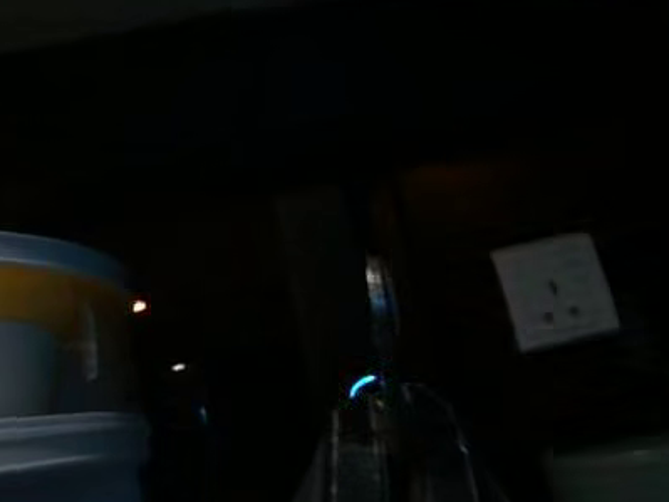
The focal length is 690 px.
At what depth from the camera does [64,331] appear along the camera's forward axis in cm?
37.0

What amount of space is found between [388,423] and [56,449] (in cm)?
28.1

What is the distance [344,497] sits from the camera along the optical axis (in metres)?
0.077

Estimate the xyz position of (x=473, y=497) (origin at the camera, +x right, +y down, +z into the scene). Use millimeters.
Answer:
(16, 28, 74)

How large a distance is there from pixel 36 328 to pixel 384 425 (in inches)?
12.32

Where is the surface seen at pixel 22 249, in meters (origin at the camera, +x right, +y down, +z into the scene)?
(-0.158, 0.000, 0.346)

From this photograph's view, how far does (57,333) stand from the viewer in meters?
0.367

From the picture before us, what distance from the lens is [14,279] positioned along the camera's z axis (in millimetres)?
344

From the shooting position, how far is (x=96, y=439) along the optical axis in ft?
1.116

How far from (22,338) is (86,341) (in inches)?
1.54

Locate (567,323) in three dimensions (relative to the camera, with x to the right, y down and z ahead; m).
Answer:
(0.200, 0.062, 0.577)

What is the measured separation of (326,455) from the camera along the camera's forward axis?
8.4 centimetres

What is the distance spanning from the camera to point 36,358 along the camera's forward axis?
35.0 centimetres

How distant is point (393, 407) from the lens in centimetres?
9.1

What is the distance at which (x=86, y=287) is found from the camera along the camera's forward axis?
14.89 inches
